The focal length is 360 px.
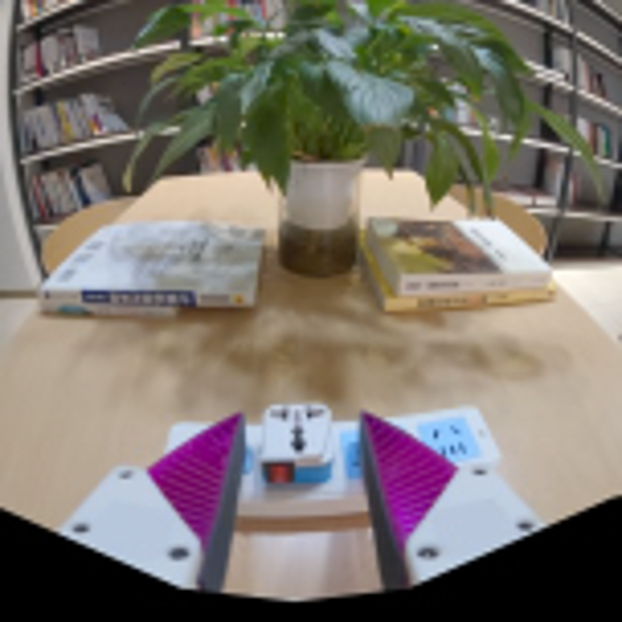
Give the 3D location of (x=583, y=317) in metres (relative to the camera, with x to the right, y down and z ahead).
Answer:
(0.328, 0.017, 0.336)

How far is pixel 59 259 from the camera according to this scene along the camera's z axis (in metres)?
0.524

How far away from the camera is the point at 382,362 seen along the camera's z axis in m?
0.296

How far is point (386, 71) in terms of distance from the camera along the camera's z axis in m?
0.256

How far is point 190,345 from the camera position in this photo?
1.010 feet

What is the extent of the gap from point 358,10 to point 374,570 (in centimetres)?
49.6

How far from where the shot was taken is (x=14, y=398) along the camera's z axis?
22.7 centimetres

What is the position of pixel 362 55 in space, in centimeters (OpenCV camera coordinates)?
(4.8, -22.3, 25.5)

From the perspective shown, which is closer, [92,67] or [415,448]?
[415,448]

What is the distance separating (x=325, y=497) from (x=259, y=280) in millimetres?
270

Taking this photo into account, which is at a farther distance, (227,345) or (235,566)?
(227,345)

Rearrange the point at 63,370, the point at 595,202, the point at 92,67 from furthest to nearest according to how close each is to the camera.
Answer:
the point at 595,202 > the point at 92,67 > the point at 63,370

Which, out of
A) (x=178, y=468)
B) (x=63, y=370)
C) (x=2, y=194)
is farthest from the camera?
(x=2, y=194)

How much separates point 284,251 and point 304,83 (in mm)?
222

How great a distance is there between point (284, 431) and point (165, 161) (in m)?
0.249

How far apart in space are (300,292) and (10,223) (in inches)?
78.23

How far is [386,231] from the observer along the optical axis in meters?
0.417

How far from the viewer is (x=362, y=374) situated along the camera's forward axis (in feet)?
0.928

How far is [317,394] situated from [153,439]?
0.125 m

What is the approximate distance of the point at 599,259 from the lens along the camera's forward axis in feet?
6.722

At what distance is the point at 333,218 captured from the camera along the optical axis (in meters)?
0.381

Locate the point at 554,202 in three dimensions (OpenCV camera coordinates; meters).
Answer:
(1.561, -0.640, 1.803)

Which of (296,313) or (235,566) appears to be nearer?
(235,566)
